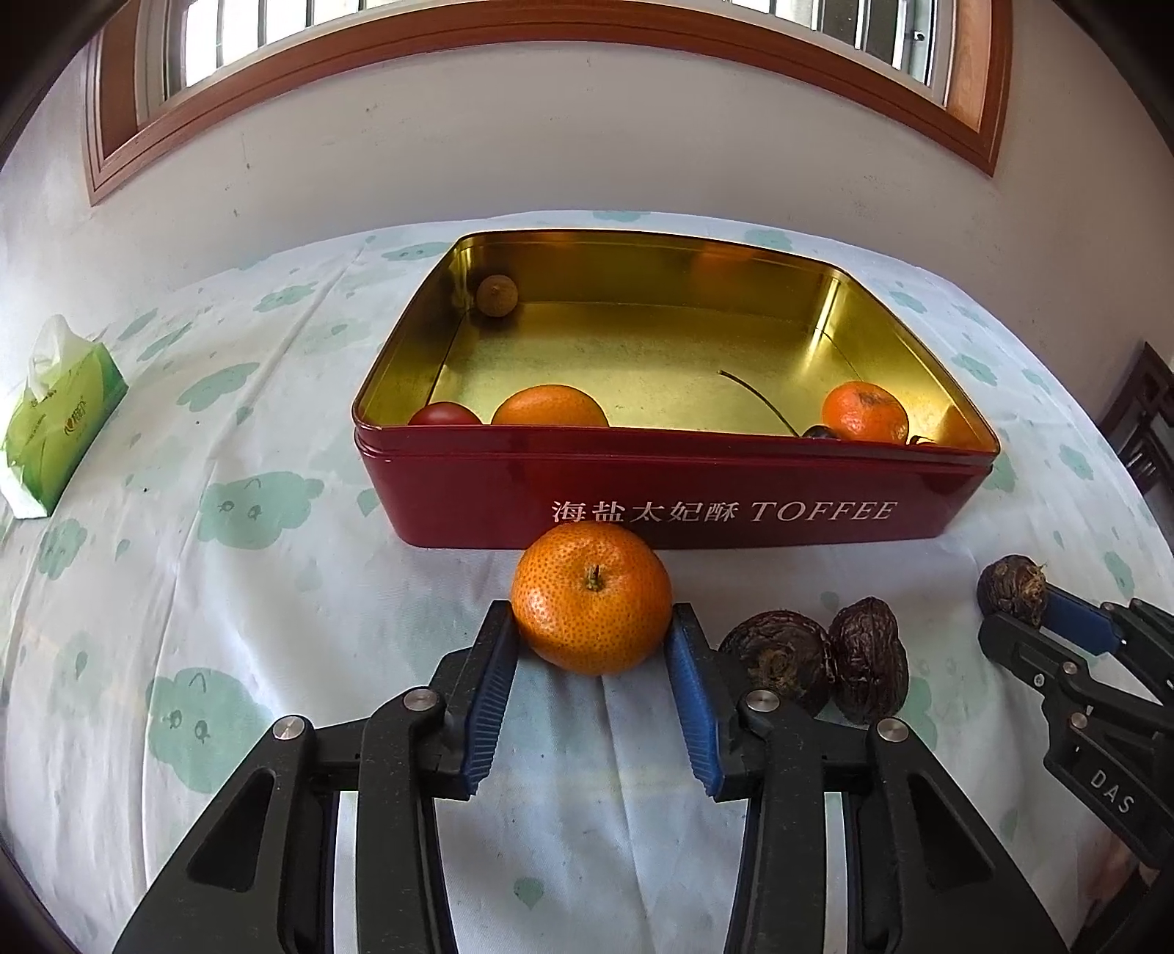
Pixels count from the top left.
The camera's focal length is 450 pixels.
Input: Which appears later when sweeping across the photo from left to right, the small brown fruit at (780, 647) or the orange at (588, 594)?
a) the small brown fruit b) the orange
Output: a
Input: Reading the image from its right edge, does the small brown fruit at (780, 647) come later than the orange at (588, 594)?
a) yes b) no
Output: b
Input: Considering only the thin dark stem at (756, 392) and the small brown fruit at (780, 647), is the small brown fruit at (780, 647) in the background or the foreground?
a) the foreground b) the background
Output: a
